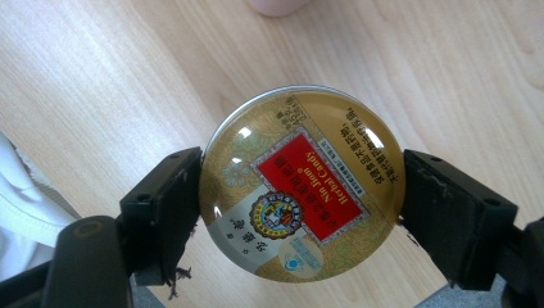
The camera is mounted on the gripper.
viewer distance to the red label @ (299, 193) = 0.086 metres
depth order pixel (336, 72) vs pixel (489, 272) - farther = Pixel (336, 72)
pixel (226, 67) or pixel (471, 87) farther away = Pixel (471, 87)
